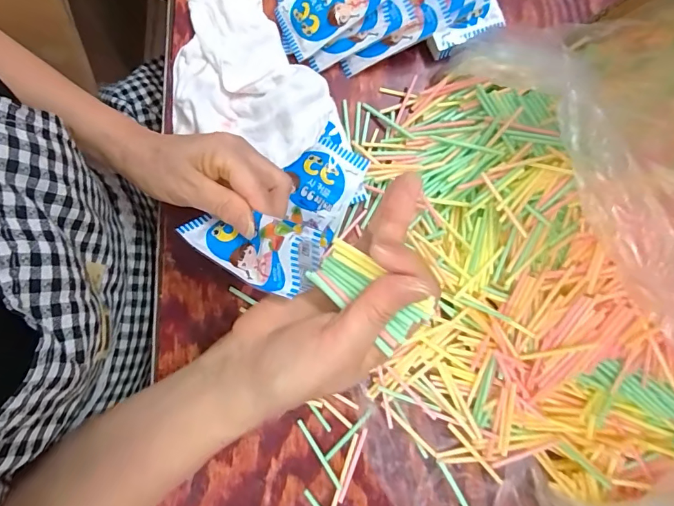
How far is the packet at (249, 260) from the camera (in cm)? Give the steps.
Opposite edges: (176, 231), (322, 259)
Real size ≈ 10.0 cm
Apparent size = sqrt((322 - 176)^2 + (259 - 231)^2) = 149 px
Focal length ≈ 440 px
Depth = focal length * real size / apparent size = 440 * 10.0 / 149 = 29.5 cm
